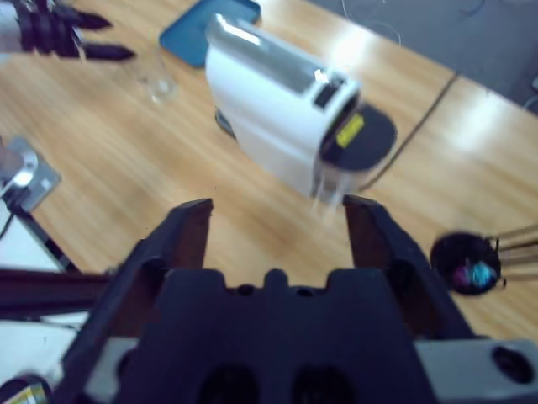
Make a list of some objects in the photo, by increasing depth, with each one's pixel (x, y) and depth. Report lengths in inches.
1. white coffee machine: [304, 121]; 11.4 in
2. black cup: [450, 252]; 16.5 in
3. clear glass cup: [149, 69]; 22.2 in
4. blue tray: [185, 39]; 24.1 in

